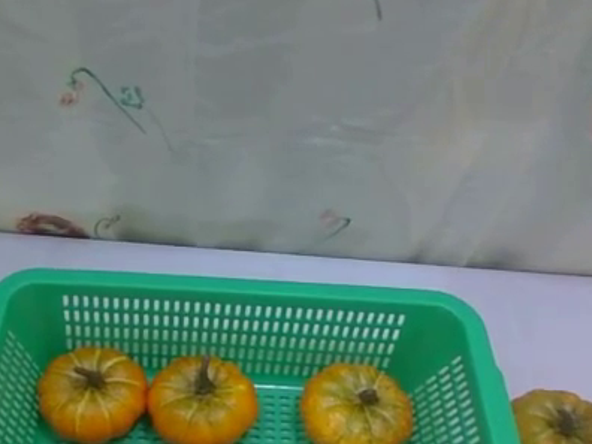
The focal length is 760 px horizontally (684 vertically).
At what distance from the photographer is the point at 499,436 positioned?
1.637ft

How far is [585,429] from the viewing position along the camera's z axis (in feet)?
1.891

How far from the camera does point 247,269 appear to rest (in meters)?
0.688

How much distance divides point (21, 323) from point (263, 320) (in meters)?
0.199

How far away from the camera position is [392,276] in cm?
71.0

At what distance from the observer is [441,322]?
22.73 inches

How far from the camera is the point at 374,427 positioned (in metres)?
0.540

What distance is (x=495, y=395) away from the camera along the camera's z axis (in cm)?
51.6

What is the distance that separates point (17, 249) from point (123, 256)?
0.103 metres

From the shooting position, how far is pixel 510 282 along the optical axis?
72.2 cm

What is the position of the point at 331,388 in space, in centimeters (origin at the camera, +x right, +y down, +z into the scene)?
(2.5, 13.3, 55.6)

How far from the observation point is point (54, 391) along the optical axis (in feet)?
1.714

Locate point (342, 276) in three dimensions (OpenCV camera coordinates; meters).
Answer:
(0.041, 0.055, 0.706)

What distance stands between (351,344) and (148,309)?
164mm

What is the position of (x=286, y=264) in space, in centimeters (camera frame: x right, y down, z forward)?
(-0.9, 4.4, 70.4)
